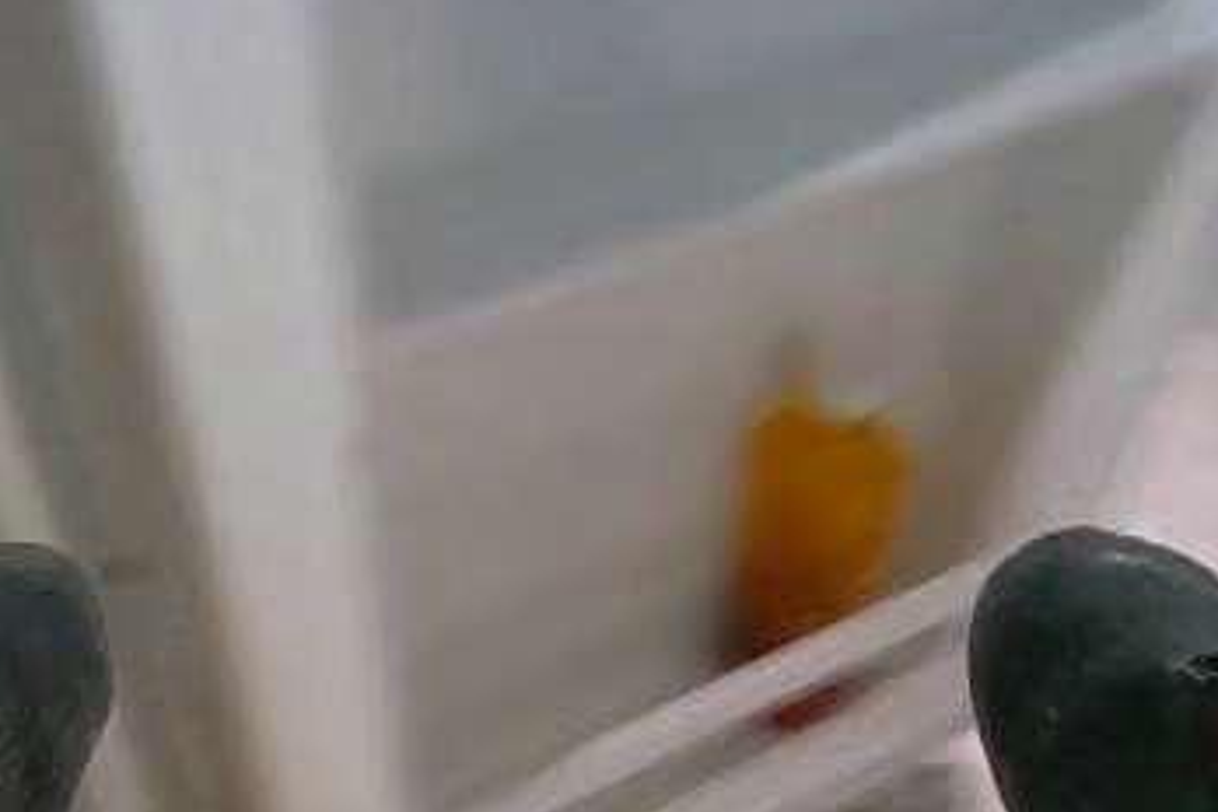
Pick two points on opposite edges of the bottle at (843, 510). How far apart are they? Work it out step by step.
Real size ≈ 6.8 cm
Edge pixels: (740, 501), (901, 515)
Apparent size = √((901 - 740)² + (515 - 501)²) = 162 px
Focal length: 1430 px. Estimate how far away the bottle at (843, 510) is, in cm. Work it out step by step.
Distance from the camera = focal length × real size / apparent size = 1430 × 6.8 / 162 = 60.0 cm
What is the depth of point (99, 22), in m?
0.311
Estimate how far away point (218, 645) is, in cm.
48.4
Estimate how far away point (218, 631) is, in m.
0.475
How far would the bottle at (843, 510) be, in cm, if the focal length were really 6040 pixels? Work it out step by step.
Distance from the camera = focal length × real size / apparent size = 6040 × 6.8 / 162 = 253.5 cm
